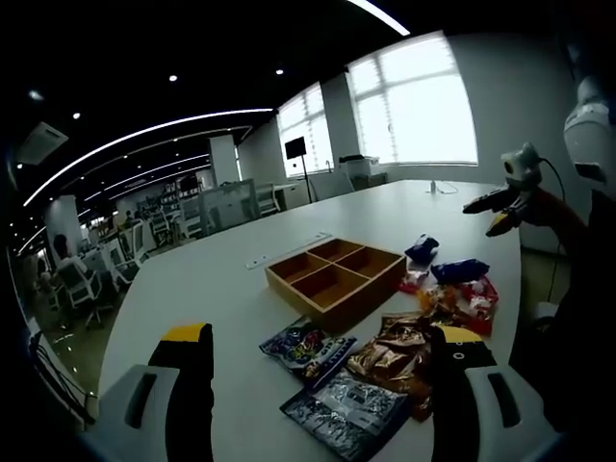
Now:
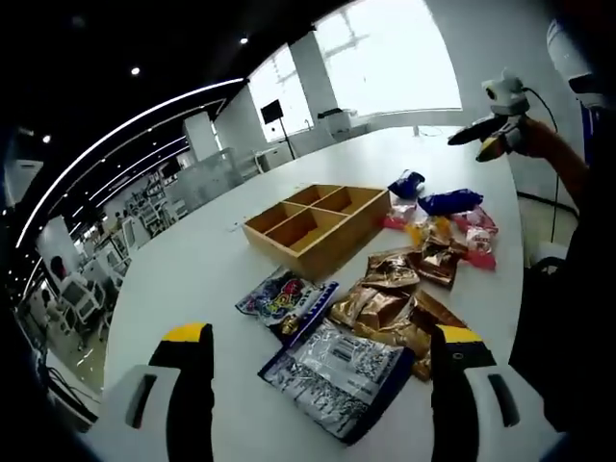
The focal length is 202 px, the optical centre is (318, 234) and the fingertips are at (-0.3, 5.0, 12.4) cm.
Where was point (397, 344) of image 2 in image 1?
[403, 391]
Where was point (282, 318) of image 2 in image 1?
[305, 363]
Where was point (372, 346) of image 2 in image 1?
[381, 392]
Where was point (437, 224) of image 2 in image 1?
[445, 292]
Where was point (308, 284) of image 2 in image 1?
[329, 336]
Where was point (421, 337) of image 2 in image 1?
[421, 388]
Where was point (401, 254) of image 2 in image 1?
[412, 318]
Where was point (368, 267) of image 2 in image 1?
[382, 326]
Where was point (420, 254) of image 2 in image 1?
[427, 319]
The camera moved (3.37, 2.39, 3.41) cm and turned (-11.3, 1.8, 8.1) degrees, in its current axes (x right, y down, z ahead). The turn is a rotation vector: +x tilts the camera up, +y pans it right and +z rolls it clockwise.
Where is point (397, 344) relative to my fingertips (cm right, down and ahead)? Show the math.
Same point in image 1: (403, 391)
Lens distortion: too large to triangulate
Estimated depth ≈ 14.2 cm
Right of the camera ≈ 6.6 cm
Down from the camera ≈ 9.2 cm
From the fingertips = (right, down, depth) - fingertips = (6.6, 9.2, 14.2) - (-0.3, 5.0, 12.4) = (6.9, 4.2, 1.8) cm
Between the fingers? no
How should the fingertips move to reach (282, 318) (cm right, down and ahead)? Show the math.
Same point in image 1: (305, 363)
Lens distortion: too large to triangulate
Estimated depth ≈ 19.1 cm
Right of the camera ≈ -3.7 cm
Down from the camera ≈ 8.6 cm
From the fingertips = (right, down, depth) - fingertips = (-3.7, 8.6, 19.1) - (-0.3, 5.0, 12.4) = (-3.4, 3.6, 6.7) cm
Between the fingers? no
